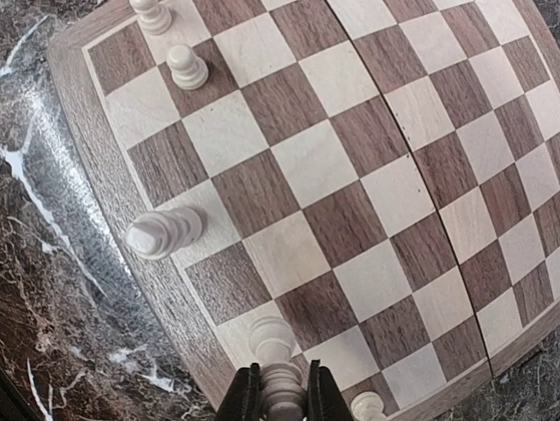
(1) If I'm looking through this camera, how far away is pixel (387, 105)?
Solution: 5.9 inches
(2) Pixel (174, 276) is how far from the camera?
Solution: 5.9 inches
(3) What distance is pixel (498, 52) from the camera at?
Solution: 6.0 inches
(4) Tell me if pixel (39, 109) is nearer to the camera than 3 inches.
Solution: nope
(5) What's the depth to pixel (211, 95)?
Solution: 5.8 inches
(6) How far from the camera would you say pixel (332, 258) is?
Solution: 6.0 inches
